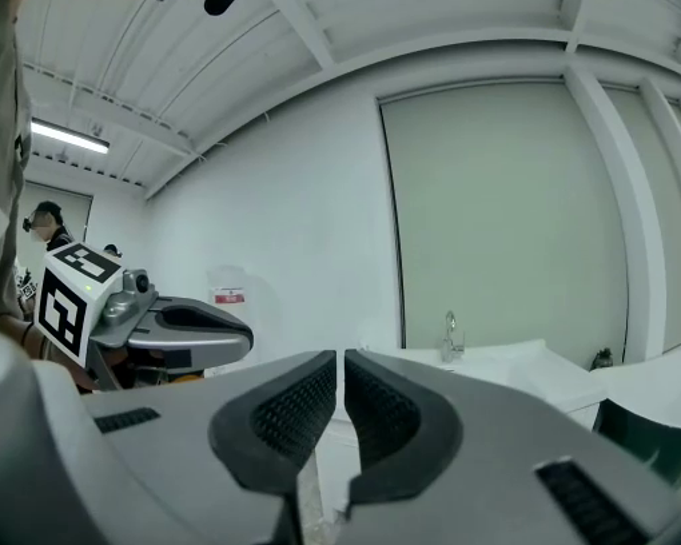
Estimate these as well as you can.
Pixel x=510, y=366 and pixel x=512, y=219: which one is nearer to the camera? Return JSON. -> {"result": "pixel x=510, y=366"}
Looking at this photo, is pixel x=297, y=136 farther from the camera than pixel x=353, y=179? Return JSON. -> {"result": true}
Of pixel x=159, y=314 and pixel x=401, y=267, which lies nearer to the camera? Return JSON. -> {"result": "pixel x=159, y=314"}
Checking: how far is pixel x=370, y=143 from my camera right now, in centimeters? Return JSON. -> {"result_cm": 106.9}
